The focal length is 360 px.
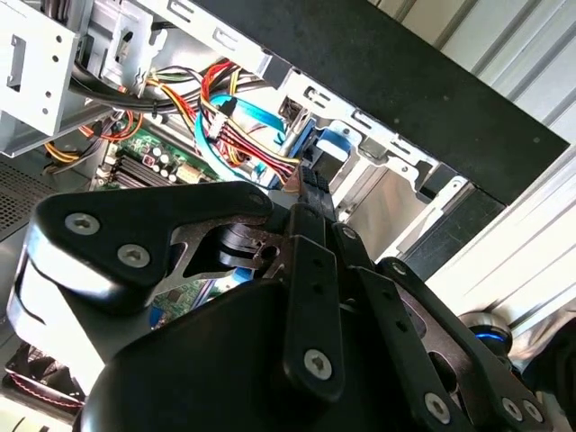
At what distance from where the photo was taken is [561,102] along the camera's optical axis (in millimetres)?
299

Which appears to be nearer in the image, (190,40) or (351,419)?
(351,419)

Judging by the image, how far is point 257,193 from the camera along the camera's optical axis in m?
0.121

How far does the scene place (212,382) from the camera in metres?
0.061

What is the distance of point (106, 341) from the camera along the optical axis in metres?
0.067

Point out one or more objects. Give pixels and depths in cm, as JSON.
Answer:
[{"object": "blue carrier", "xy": [302, 149], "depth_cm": 19.0}]

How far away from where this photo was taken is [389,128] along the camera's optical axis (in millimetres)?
160

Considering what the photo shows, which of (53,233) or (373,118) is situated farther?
(373,118)

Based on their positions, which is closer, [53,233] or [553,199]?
[53,233]

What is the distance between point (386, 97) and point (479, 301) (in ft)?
1.152

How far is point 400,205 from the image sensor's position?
26.3cm

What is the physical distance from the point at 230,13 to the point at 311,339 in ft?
0.431

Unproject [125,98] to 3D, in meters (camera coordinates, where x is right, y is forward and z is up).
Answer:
(-0.124, 0.273, 0.089)

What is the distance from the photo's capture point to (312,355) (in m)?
0.066

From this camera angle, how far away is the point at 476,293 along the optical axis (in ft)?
1.334

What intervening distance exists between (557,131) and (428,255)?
0.228m

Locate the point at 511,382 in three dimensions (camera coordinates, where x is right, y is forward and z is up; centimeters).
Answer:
(5.8, 9.1, -4.3)

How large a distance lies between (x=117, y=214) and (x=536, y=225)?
401mm
